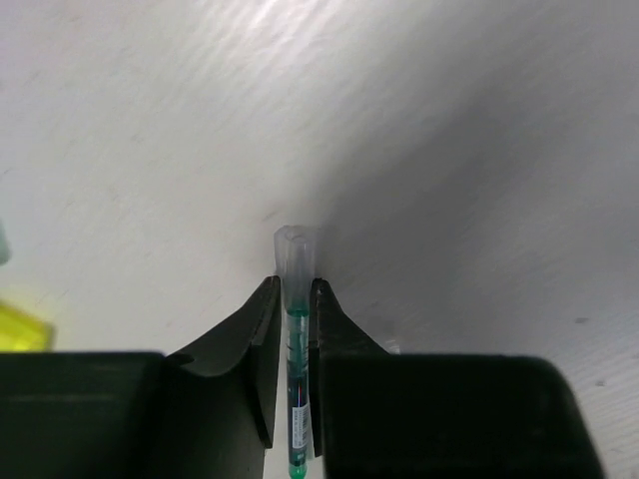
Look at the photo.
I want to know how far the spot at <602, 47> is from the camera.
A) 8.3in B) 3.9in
B

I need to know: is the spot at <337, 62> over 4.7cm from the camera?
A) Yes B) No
A

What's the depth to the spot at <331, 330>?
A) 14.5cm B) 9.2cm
B

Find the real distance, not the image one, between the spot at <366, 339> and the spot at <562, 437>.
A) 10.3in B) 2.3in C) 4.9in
B

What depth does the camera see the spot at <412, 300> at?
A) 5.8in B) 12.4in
A

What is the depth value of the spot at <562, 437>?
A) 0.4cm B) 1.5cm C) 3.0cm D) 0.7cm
C

